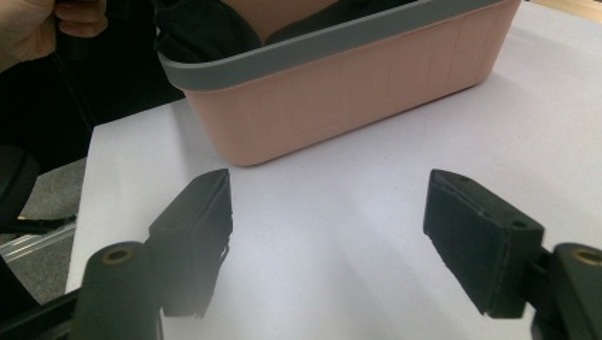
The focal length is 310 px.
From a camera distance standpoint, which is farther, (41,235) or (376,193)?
(41,235)

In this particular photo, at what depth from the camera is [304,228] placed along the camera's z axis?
0.192 meters

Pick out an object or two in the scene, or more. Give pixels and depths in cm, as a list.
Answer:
- pink basket (368, 99): 22.4 cm

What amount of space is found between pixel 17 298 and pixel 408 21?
1.271ft

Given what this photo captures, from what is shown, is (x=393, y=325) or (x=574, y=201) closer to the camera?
(x=393, y=325)

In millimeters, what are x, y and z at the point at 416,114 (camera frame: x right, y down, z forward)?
(95, -46, 250)

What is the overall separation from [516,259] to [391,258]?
0.352 feet

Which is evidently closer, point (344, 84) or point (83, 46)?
point (344, 84)

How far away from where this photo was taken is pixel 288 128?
21.6cm

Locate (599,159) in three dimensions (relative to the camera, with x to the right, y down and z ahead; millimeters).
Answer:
(192, -7, 196)

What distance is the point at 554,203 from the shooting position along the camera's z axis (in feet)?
0.590

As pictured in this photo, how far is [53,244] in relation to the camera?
1.109 metres

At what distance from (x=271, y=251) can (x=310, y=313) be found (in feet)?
0.141

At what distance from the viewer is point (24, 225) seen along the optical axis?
108.5cm

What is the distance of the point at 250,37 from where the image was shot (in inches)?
10.71

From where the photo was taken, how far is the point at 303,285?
168mm

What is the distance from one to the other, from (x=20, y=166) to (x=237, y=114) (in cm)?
16.7

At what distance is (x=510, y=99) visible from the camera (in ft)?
0.805
